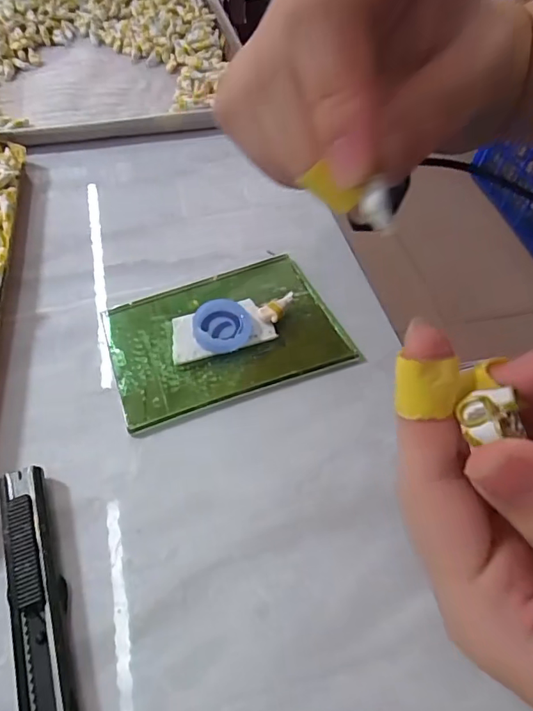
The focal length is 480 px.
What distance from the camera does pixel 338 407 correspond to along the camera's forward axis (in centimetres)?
21.0

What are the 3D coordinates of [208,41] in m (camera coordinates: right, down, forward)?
(-0.049, -0.256, 0.372)

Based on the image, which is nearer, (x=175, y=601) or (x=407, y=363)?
(x=407, y=363)

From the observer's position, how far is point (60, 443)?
18.8 cm

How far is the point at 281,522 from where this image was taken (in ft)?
0.59

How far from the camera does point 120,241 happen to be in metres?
0.26

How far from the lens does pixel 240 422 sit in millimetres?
203

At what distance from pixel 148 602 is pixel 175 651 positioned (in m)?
0.02

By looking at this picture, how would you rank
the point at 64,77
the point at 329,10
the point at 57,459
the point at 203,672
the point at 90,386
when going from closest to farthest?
the point at 329,10 < the point at 203,672 < the point at 57,459 < the point at 90,386 < the point at 64,77

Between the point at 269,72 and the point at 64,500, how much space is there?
159mm

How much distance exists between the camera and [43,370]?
207 mm

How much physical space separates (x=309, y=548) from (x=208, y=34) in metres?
0.39

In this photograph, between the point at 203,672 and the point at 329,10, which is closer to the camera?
the point at 329,10

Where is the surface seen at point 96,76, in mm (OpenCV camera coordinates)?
(-130, -213, 341)

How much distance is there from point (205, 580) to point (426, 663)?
0.242ft

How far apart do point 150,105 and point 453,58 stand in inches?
10.14

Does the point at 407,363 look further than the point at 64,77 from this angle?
No

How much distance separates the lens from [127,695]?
0.15 meters

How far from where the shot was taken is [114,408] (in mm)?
199

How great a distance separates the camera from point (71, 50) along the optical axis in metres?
0.36

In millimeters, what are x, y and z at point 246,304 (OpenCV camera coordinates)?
(-11, -25, 229)

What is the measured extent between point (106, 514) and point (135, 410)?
42 millimetres

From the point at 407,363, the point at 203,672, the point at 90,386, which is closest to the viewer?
the point at 407,363
